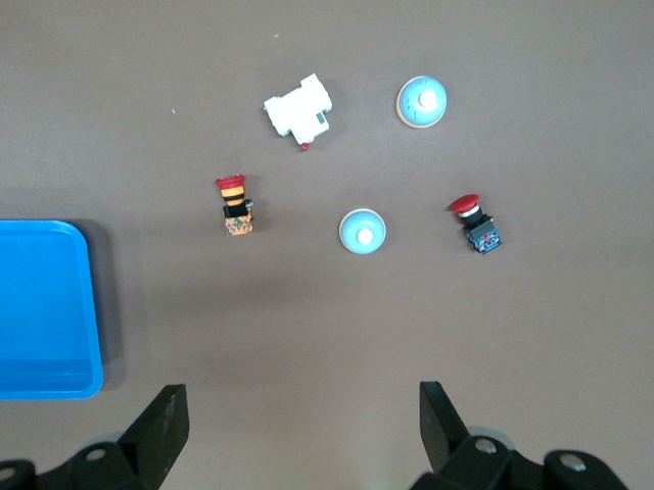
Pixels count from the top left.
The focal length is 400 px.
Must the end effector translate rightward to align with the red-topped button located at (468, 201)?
Yes.
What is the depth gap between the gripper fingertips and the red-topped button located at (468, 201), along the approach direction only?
About 36.9cm.
